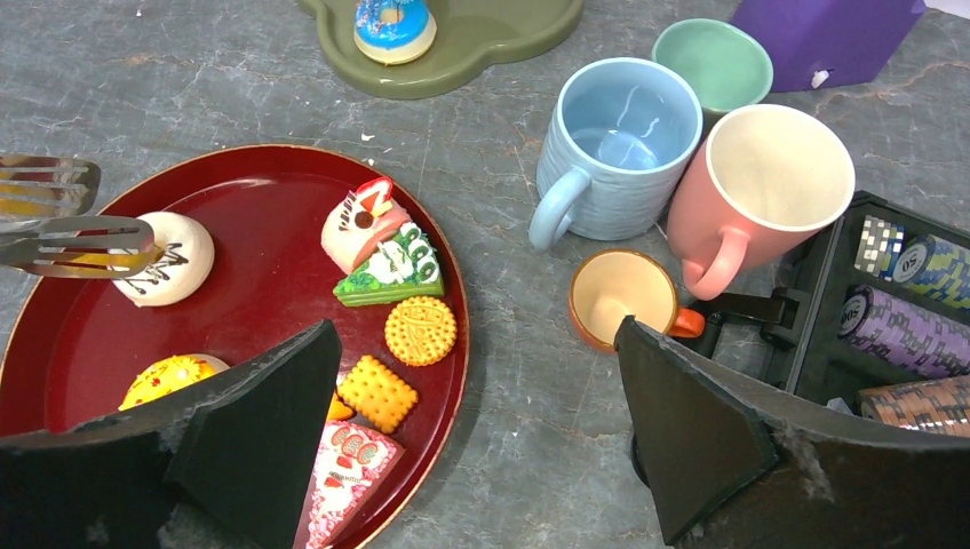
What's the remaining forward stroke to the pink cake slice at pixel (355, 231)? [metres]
The gripper's remaining advance to be level with the pink cake slice at pixel (355, 231) is 0.14 metres.
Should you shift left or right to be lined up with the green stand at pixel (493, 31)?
The lateral correction needed for the green stand at pixel (493, 31) is to the right.
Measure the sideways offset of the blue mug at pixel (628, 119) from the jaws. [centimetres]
The side-to-side move that centers the gripper on the blue mug at pixel (628, 119) is 11 centimetres to the right.
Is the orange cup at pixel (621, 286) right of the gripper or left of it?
The side of the gripper that the orange cup at pixel (621, 286) is on is the right.
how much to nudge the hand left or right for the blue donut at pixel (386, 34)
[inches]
Lining my fingers up with the blue donut at pixel (386, 34) takes a sideways move of 3 inches to the left.
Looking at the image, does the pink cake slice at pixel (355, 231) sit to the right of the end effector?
no
